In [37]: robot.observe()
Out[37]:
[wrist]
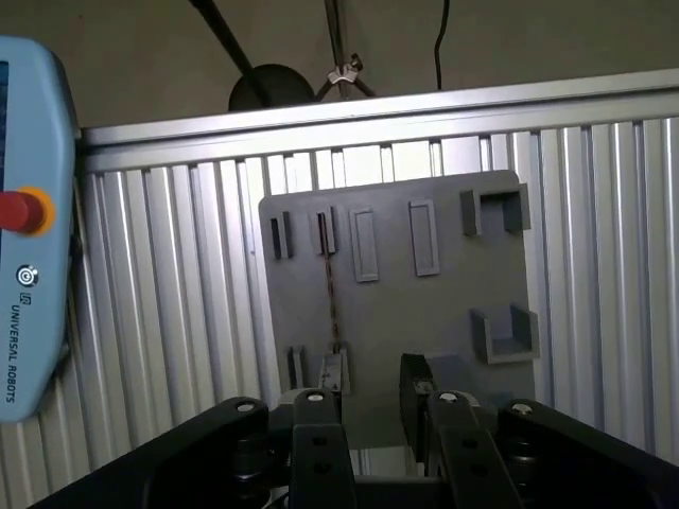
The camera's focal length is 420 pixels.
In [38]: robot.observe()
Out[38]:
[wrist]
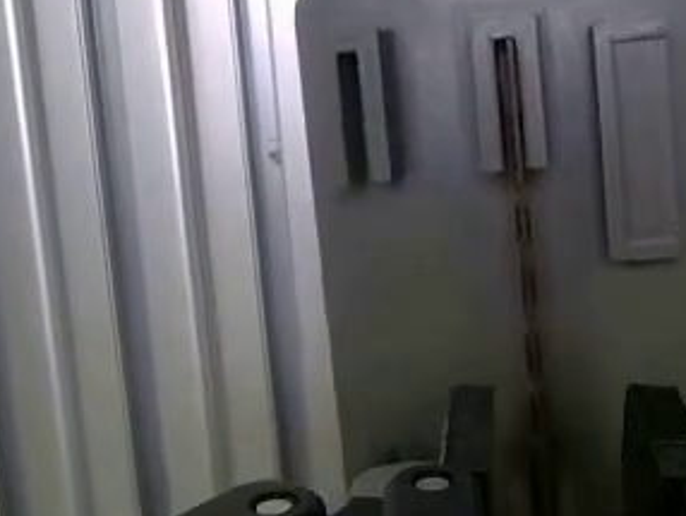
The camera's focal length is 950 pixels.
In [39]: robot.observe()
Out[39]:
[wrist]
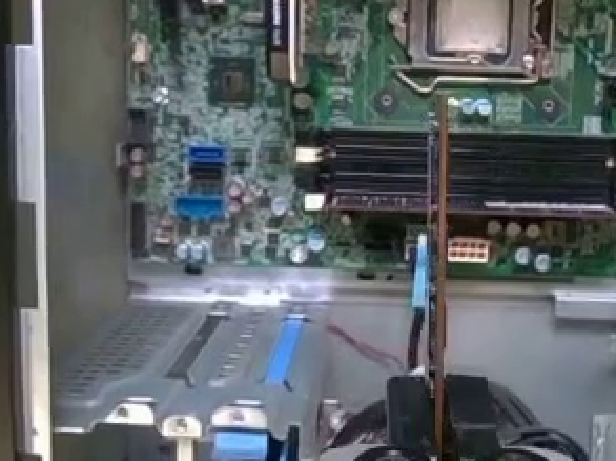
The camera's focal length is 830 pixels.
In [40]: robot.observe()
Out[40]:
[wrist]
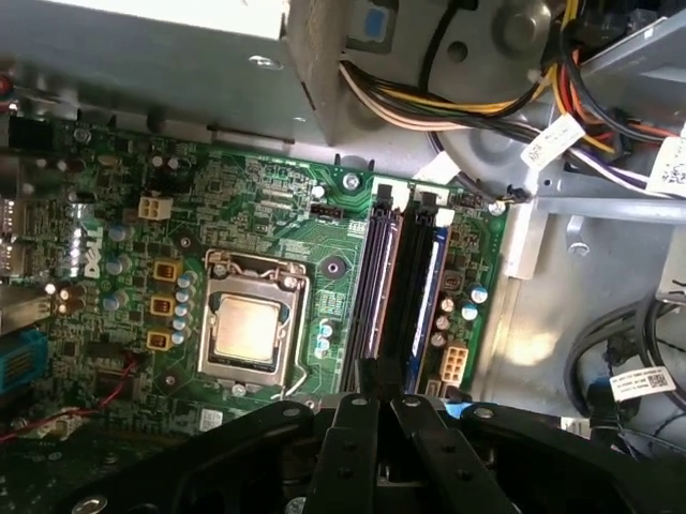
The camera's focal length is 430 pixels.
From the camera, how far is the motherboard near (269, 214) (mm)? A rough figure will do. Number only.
209

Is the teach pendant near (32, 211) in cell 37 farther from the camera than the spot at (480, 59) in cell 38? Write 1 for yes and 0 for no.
1

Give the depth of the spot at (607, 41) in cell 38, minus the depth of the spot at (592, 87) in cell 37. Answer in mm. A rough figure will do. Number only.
-110

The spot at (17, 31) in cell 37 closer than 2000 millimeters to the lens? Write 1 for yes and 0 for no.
1

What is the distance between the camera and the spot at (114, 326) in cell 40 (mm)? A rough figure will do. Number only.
220

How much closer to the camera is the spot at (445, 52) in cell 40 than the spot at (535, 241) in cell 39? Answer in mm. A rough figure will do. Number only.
181

